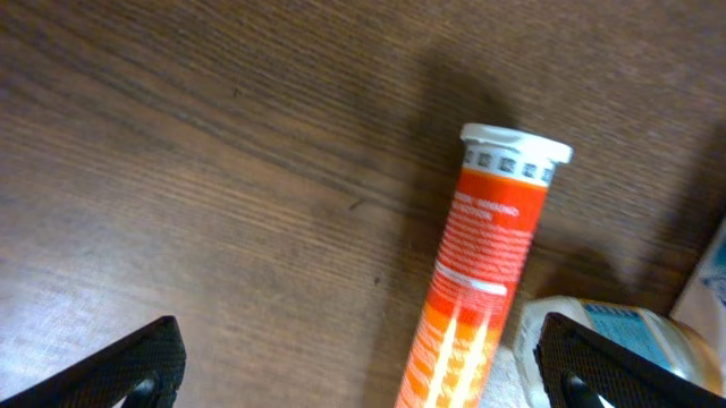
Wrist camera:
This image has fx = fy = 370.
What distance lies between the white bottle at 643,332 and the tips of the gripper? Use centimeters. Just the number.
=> 10.0
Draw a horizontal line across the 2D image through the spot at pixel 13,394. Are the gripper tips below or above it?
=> above
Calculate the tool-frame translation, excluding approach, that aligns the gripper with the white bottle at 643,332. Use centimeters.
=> right by 9.5; down by 2.1
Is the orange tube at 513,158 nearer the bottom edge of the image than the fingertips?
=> no
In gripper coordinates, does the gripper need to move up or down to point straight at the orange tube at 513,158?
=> up
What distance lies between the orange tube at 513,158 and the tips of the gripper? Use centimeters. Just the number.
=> 6.8
